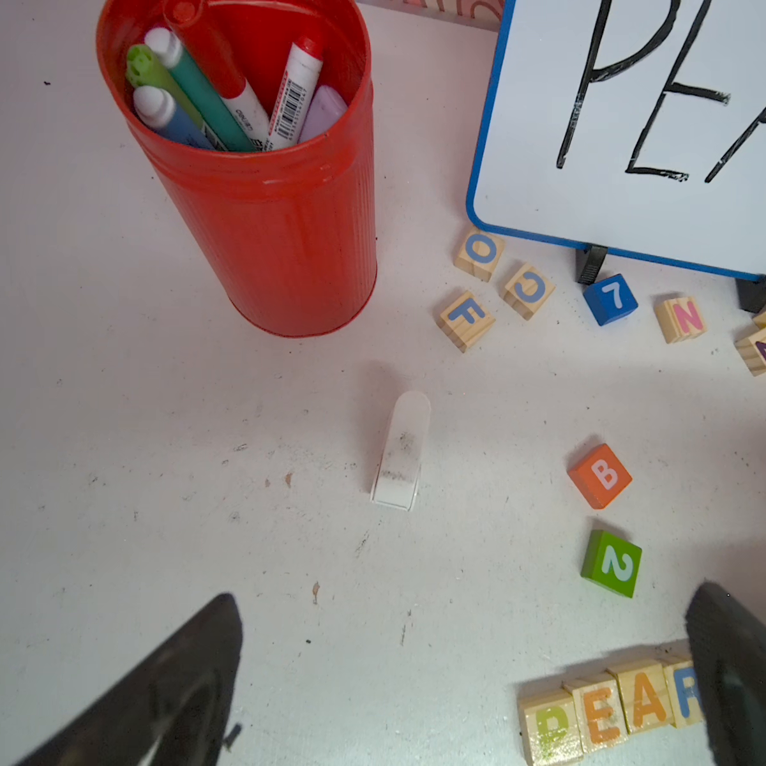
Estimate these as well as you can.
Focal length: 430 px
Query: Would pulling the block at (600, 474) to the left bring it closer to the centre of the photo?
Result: yes
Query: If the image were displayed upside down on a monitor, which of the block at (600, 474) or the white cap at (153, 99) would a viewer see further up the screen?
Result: the block
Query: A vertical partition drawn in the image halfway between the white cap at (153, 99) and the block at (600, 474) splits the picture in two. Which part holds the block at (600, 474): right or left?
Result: right
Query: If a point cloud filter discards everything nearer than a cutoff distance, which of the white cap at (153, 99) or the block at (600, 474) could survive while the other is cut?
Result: the block
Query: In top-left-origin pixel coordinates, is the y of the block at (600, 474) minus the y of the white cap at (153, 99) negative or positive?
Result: positive
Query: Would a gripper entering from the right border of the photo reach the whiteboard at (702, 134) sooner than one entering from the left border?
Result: yes
